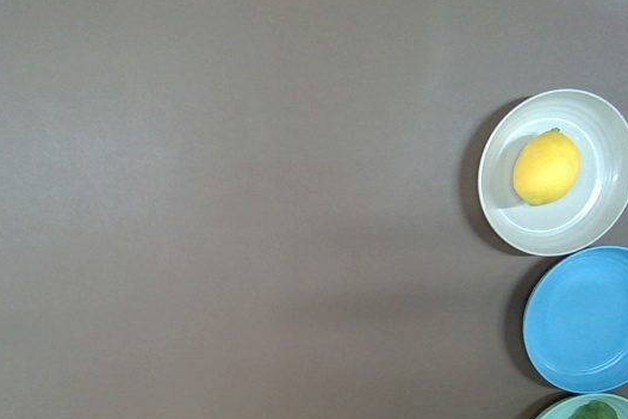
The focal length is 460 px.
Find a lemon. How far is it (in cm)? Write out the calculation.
Location: (548, 165)
Edge pixels: (524, 146), (568, 190)
Apparent size = sqrt((568 - 524)^2 + (190 - 146)^2) = 62 px
Physical size: about 6.9 cm
Distance = focal length * physical size / apparent size = 460 * 6.9 / 62 = 51.2 cm
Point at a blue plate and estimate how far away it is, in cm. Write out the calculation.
Location: (583, 321)
Edge pixels: (582, 250), (582, 392)
Apparent size = 392 - 250 = 142 px
Physical size: about 19.3 cm
Distance = focal length * physical size / apparent size = 460 * 19.3 / 142 = 62.5 cm
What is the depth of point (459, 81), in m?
0.55
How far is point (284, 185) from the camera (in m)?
0.56
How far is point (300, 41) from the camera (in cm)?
53.5
